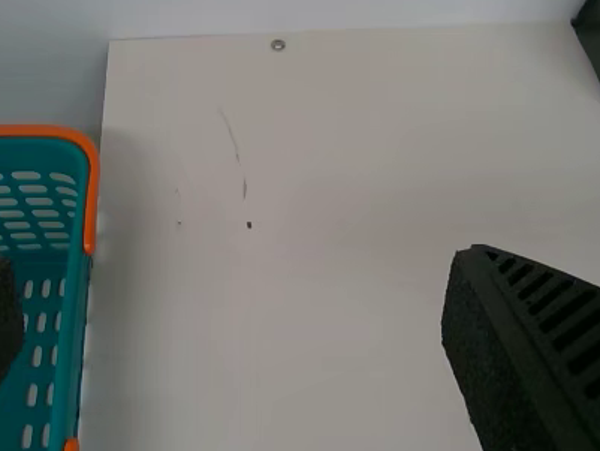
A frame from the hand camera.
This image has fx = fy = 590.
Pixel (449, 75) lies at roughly 58.5 cm from the camera.
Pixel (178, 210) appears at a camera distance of 49.1 cm.
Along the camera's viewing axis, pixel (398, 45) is 60.2 cm out.
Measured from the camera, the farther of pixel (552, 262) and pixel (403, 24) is pixel (403, 24).
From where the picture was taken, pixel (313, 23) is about 60.2 cm away.
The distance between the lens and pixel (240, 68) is 57.4 cm.
